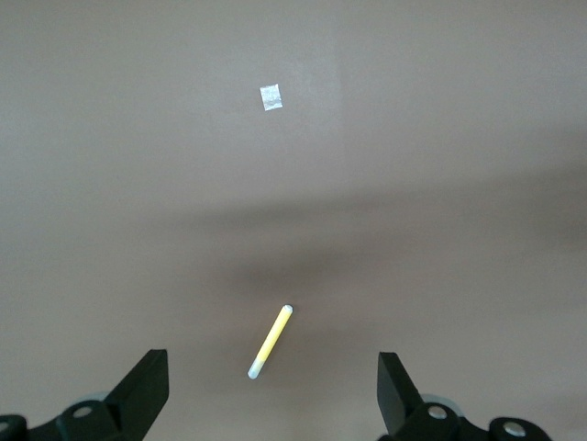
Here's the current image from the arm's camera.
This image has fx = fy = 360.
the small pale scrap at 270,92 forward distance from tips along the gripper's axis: 0.32 m.
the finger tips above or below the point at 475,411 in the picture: Above.
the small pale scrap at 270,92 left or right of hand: Left.
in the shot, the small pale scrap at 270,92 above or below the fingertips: Above.
